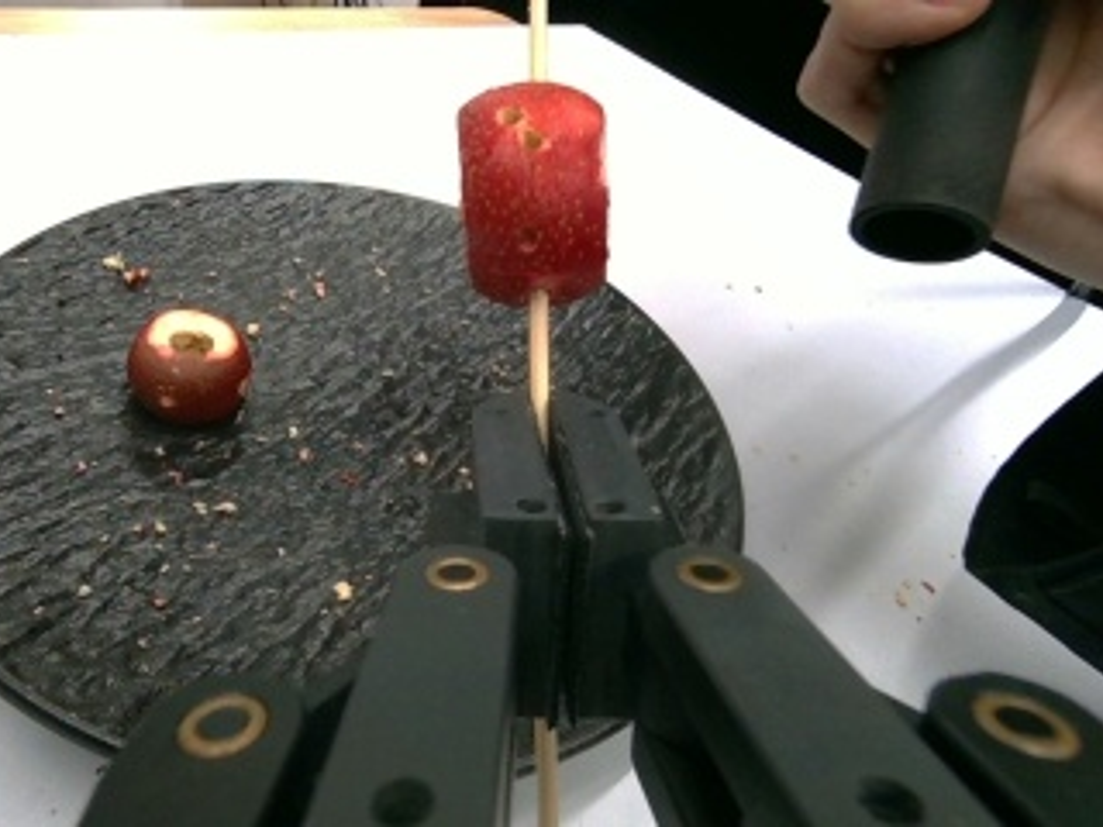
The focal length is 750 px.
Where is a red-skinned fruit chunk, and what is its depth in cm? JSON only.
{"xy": [191, 366], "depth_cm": 18.2}
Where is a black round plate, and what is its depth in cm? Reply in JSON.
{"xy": [125, 549], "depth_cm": 15.7}
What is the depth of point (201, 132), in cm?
32.3
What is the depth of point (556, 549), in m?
0.08
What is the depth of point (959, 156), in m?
0.13
